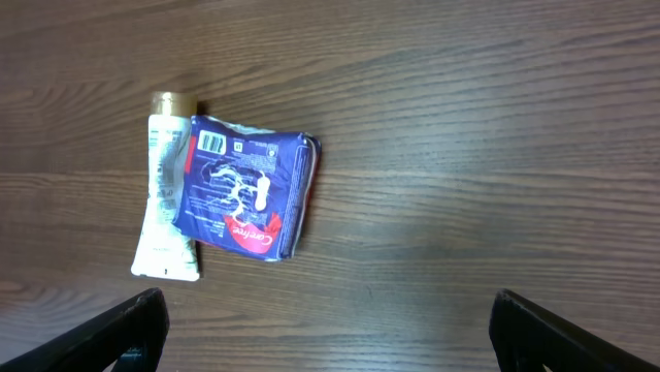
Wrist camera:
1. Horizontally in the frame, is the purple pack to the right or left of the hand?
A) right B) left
B) left
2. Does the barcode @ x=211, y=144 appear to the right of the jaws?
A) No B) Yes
A) No
